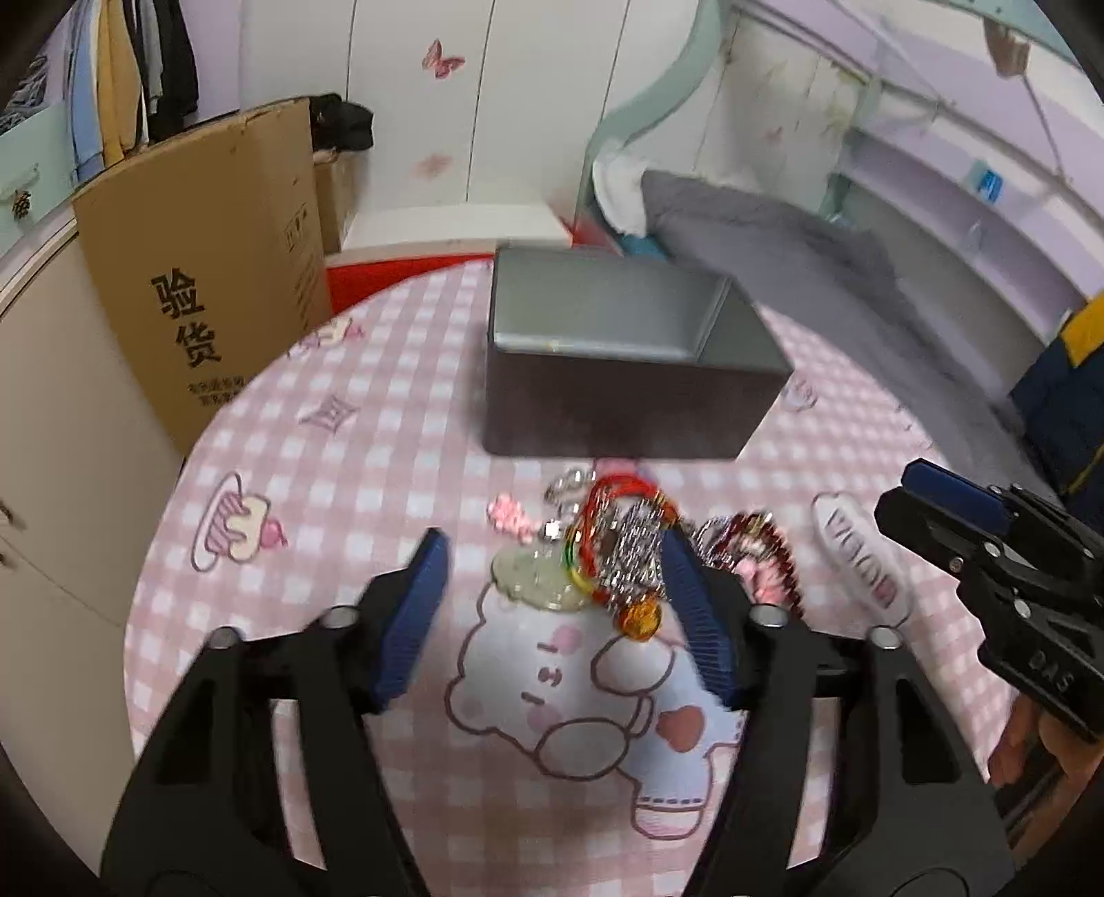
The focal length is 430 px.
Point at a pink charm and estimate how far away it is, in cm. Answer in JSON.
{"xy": [508, 515], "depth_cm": 18.3}
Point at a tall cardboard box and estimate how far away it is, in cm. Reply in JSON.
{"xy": [224, 316], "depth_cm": 58.3}
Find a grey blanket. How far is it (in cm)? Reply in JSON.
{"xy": [818, 272], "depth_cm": 98.4}
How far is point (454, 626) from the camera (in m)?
0.147
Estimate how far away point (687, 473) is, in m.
0.214
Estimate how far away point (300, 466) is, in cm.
18.0
